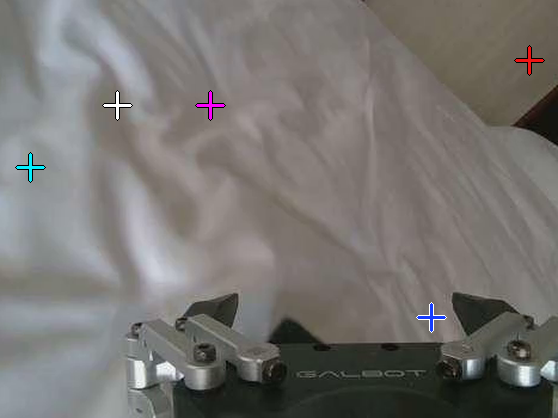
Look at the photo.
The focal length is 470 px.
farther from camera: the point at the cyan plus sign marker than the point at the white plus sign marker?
No.
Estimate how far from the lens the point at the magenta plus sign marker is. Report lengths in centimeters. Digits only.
37.3
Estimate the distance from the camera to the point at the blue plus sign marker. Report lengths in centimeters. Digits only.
38.0
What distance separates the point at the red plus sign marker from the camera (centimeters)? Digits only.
326.7
